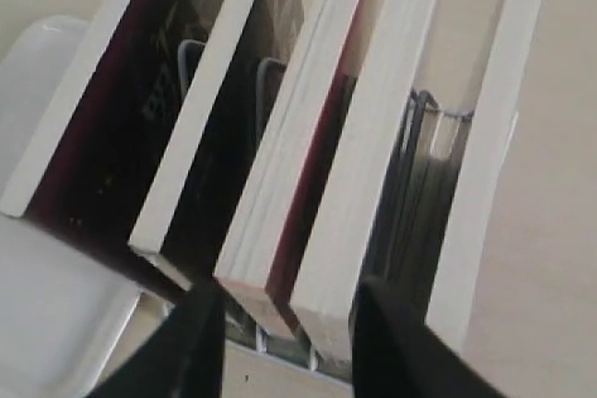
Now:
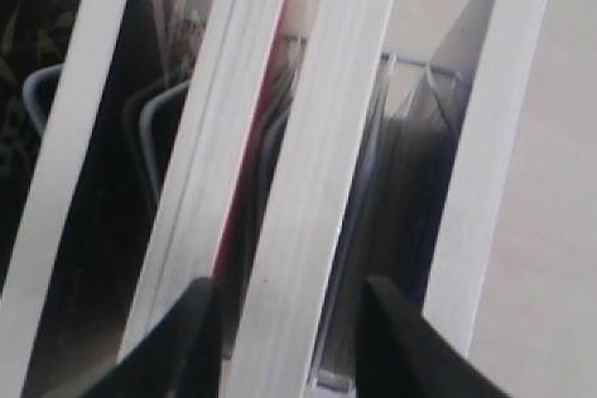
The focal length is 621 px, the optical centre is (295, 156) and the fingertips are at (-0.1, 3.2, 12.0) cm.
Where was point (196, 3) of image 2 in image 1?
[295, 13]
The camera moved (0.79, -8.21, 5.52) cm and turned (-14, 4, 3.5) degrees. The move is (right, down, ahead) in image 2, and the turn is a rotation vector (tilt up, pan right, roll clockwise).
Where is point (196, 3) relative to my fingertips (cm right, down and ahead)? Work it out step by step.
Same point in image 1: (295, 13)
Lens distortion: small
With the camera's turn undone = (295, 13) rotated by (14, -4, -3.5) degrees = (235, -159)
Disparity in y = -159 - 3 = -162 px
Pixels from centre = -159 - 156 = -315 px
Depth = (focal length * move down - pixels from centre * move ahead) / disparity = (621 * (-8.21) - (-315) * 5.52) / (-162) = (-5098.41 - (-1738.8)) / (-162) = -3359.61 / (-162) = 20.7 cm
Right of the camera = (x - centre x) * depth / focal length = (196 - 295) * 20.7 / 621 = -3.3 cm
Down from the camera = (y - centre y) * depth / focal length = (3 - 156) * 20.7 / 621 = -5.1 cm
Offset = (right, down, depth) - fingertips = (-3.3, -5.1, 20.7) - (-0.1, 3.2, 12.0) = (-3.2, -8.3, 8.7) cm
Between the fingers? no
